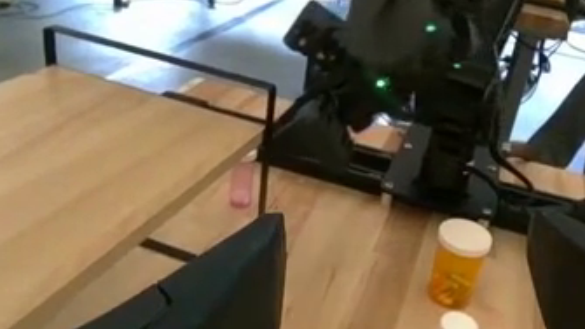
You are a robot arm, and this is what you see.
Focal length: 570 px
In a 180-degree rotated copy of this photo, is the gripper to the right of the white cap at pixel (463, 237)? Yes
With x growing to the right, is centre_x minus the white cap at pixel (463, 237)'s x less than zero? Yes
